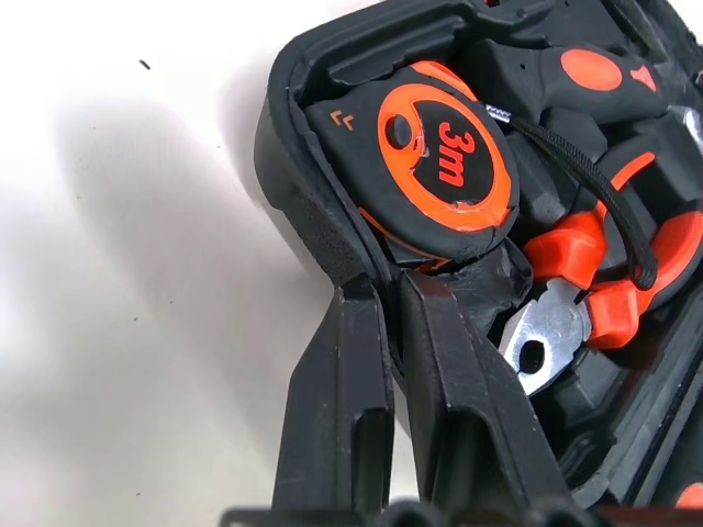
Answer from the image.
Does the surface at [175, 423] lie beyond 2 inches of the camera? Yes.
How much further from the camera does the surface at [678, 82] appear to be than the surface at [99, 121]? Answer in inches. 2.8
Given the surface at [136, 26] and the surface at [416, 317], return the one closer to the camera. surface at [416, 317]
